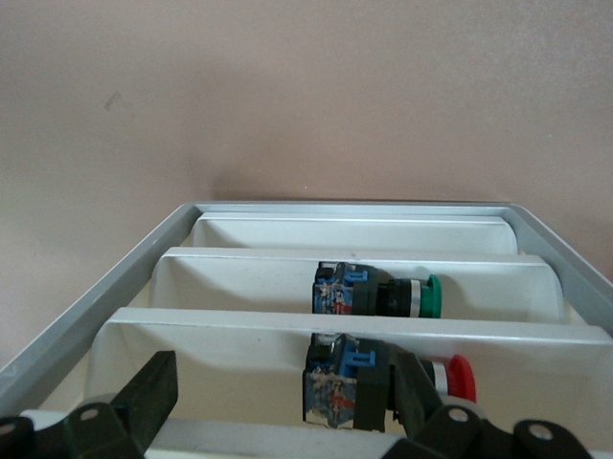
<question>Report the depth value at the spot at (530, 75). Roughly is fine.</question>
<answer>The camera is 26 centimetres from the spot at (530, 75).</answer>
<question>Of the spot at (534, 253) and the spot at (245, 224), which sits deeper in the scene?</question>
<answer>The spot at (245, 224), it's more distant.</answer>
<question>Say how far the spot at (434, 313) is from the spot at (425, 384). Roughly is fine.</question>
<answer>Estimated: 10 centimetres.</answer>
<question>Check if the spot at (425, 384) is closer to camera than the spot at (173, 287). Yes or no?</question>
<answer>Yes.</answer>
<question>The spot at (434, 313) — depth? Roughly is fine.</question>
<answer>About 21 centimetres from the camera.</answer>
